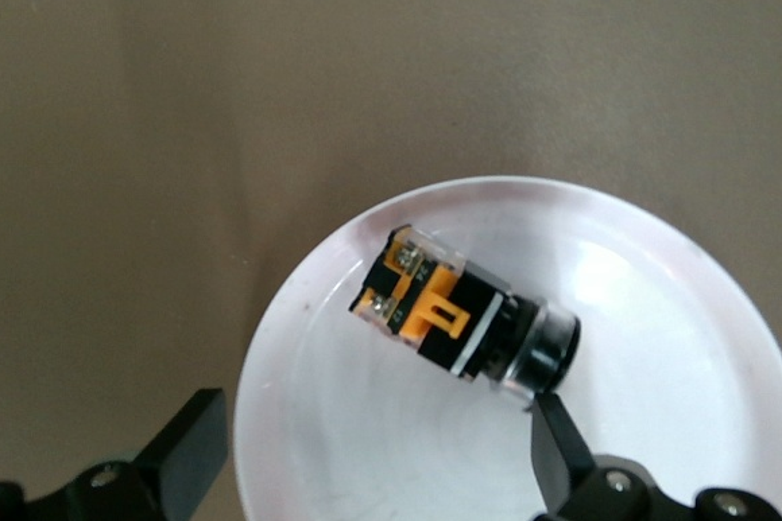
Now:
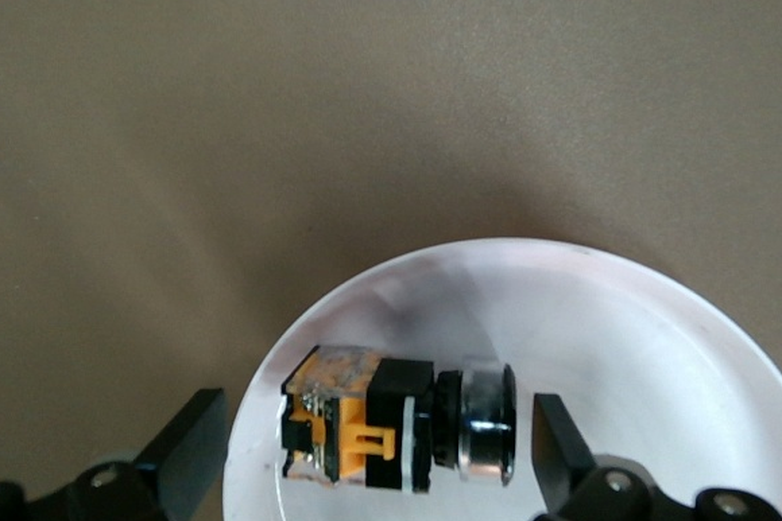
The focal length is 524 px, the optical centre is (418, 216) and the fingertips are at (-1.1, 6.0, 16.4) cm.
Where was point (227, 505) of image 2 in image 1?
[263, 318]
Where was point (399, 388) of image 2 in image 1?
[491, 282]
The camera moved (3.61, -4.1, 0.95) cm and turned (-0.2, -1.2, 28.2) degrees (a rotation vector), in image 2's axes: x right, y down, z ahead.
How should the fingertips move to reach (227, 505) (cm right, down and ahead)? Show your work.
Match in image 1: (263, 318)
Lens distortion: small
With the camera's turn undone = (263, 318) rotated by (0.2, 1.2, -28.2) degrees = (340, 374)
Disparity in y = 374 - 505 = -131 px
Pixels from centre = 374 - 216 = 158 px
Depth = (focal length * move down - pixels from centre * move ahead) / disparity = (524 * (-4.1) - 158 * 0.95) / (-131) = (-2148.4 - 150.1) / (-131) = -2298.5 / (-131) = 17.5 cm
Right of the camera ~ -6.5 cm
Down from the camera ~ 9.8 cm
Offset = (right, down, depth) - fingertips = (-6.5, 9.8, 17.5) - (-1.1, 6.0, 16.4) = (-5.4, 3.8, 1.1) cm
Between the fingers? no
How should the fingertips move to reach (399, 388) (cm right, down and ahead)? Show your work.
Match in image 1: (491, 282)
Lens distortion: small
With the camera's turn undone = (491, 282) rotated by (0.2, 1.2, -28.2) degrees = (524, 235)
Disparity in y = 235 - 388 = -153 px
Pixels from centre = 235 - 216 = 19 px
Depth = (focal length * move down - pixels from centre * move ahead) / disparity = (524 * (-4.1) - 19 * 0.95) / (-153) = (-2148.4 - 18.05) / (-153) = -2166.45 / (-153) = 14.2 cm
Right of the camera = (x - centre x) * depth / focal length = (399 - 418) * 14.2 / 524 = -0.5 cm
Down from the camera = (y - centre y) * depth / focal length = (388 - 216) * 14.2 / 524 = 4.7 cm
Offset = (right, down, depth) - fingertips = (-0.5, 4.7, 14.2) - (-1.1, 6.0, 16.4) = (0.6, -1.3, -2.2) cm
Between the fingers? maybe
